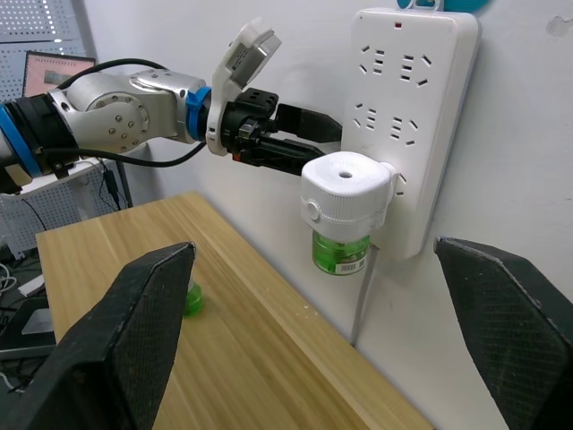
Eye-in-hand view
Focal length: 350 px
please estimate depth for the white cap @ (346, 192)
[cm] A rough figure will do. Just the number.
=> 21
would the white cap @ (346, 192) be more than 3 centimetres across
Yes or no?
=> yes
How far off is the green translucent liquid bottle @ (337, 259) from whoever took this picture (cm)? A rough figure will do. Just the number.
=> 24
